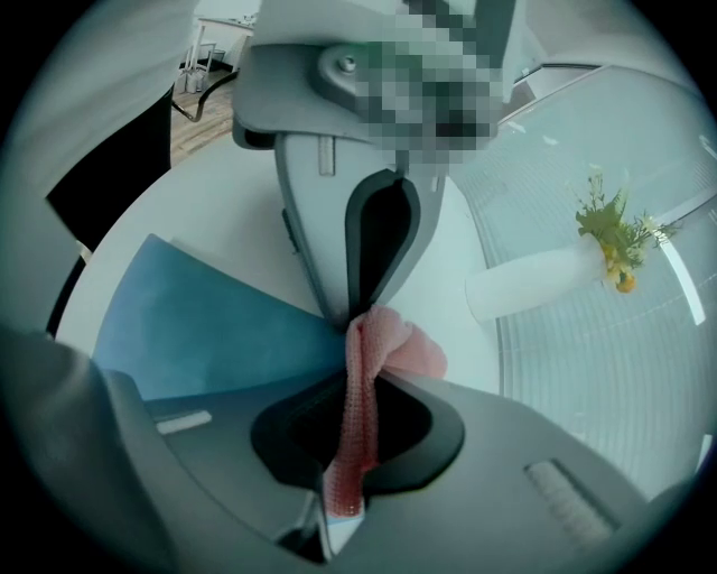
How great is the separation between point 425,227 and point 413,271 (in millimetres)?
99

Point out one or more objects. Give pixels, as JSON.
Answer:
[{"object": "flat blue notebook", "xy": [192, 324]}]

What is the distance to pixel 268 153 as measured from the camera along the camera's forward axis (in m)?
0.124

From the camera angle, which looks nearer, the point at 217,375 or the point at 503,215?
the point at 217,375

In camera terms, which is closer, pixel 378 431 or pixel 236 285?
pixel 378 431

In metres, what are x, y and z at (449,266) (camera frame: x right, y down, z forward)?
(0.161, -0.026, 0.282)

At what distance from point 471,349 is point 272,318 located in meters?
0.317

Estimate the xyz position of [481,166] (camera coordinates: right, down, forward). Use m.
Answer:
(0.658, -0.621, 0.698)

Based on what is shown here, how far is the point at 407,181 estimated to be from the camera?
9.2cm

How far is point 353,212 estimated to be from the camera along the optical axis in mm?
87

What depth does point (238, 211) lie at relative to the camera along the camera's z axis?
99 mm

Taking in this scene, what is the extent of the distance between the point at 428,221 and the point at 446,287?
0.569 ft

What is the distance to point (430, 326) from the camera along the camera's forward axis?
19.6cm

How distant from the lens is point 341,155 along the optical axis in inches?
2.66

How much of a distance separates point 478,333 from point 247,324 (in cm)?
38.4

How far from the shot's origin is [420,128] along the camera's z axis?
0.066 metres

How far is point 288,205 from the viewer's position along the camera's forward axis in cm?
7.3

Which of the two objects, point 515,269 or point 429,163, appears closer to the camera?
point 429,163
